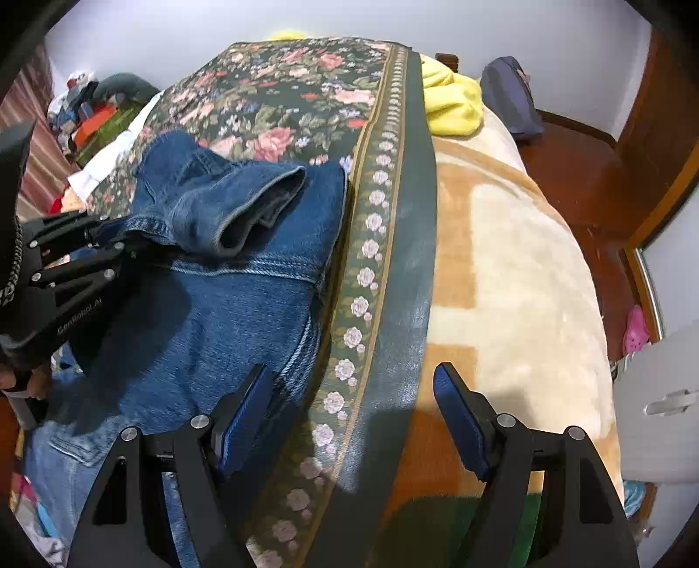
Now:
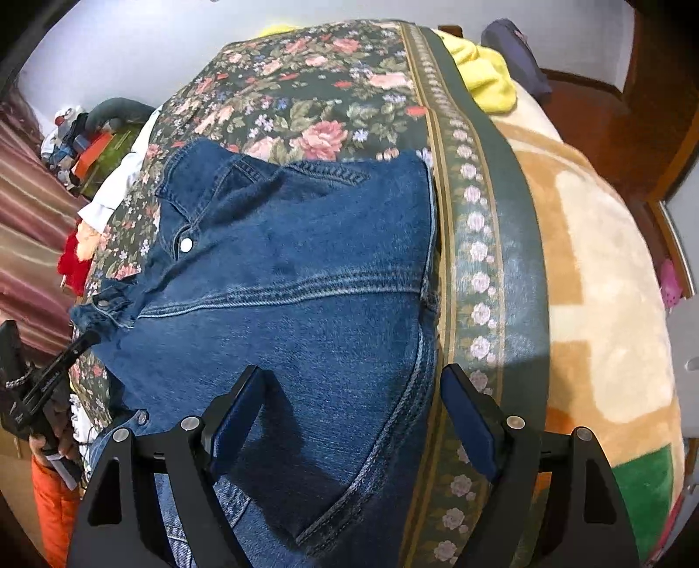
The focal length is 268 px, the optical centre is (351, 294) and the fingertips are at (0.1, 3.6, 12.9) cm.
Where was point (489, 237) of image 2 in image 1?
[383, 236]
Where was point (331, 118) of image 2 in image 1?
[286, 125]
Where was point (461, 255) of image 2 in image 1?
[353, 251]
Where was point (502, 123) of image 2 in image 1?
[444, 141]
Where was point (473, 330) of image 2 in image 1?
[349, 321]
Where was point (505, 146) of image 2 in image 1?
[431, 158]
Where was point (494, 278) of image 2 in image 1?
[379, 275]
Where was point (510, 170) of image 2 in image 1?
[425, 179]
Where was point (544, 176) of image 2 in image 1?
[460, 186]
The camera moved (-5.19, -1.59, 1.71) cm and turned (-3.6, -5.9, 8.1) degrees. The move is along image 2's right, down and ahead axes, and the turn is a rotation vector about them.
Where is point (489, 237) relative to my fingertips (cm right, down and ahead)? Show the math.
Match in image 1: (383, 236)
Lens distortion: too large to triangulate
Depth by eye ≈ 14.2 cm
Right of the camera ≈ 8.3 cm
Down from the camera ≈ -3.4 cm
From the fingertips = (right, down, depth) - fingertips = (8.3, -3.4, 14.2) - (0.1, 3.6, 12.9) = (8.2, -7.0, 1.3) cm
Would closing now pinch that exact spot? no
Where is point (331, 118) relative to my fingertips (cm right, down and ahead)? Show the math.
Match in image 1: (286, 125)
Lens distortion: too large to triangulate
Depth by eye ≈ 21.6 cm
Right of the camera ≈ -1.9 cm
Down from the camera ≈ -16.9 cm
From the fingertips = (right, down, depth) - fingertips = (-1.9, -16.9, 21.6) - (0.1, 3.6, 12.9) = (-2.0, -20.5, 8.7) cm
Would closing now pinch that exact spot? no
